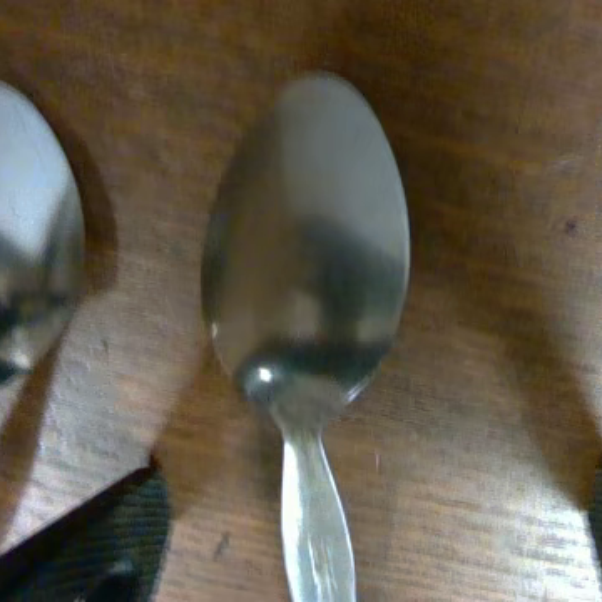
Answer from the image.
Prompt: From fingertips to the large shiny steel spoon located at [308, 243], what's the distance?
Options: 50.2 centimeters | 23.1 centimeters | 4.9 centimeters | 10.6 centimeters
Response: 4.9 centimeters

